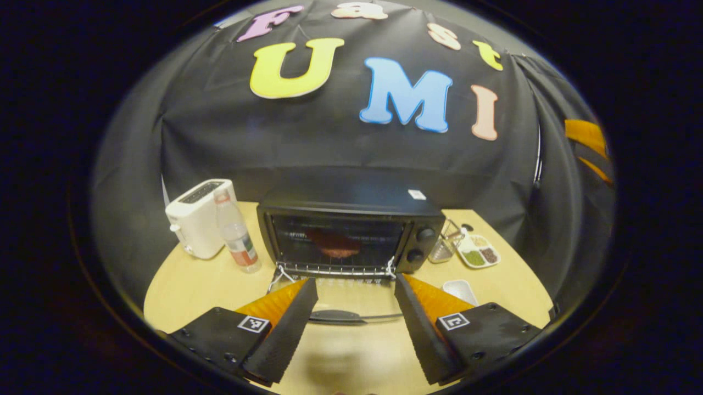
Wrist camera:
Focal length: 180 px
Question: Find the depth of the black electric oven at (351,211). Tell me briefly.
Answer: I'd say 11.4 in.

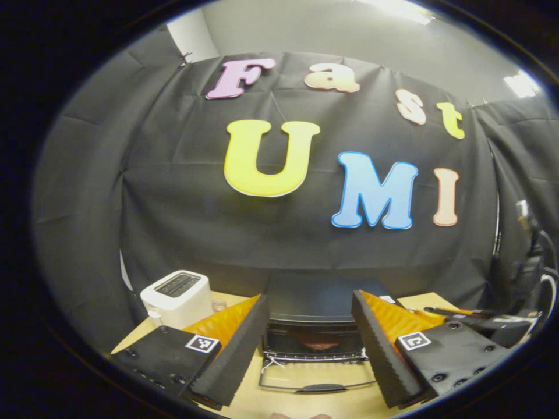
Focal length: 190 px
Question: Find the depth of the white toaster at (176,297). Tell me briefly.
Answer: I'd say 14.4 in.

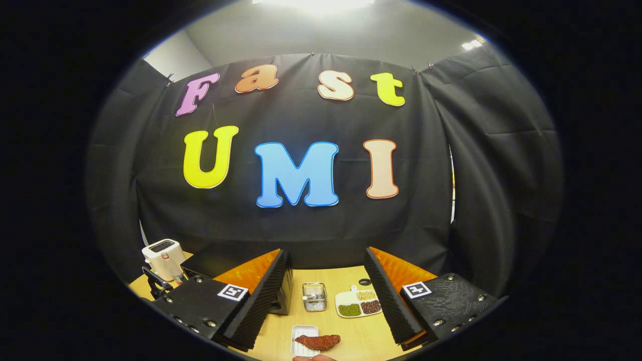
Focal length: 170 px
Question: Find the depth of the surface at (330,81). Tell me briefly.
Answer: I'd say 25.9 in.

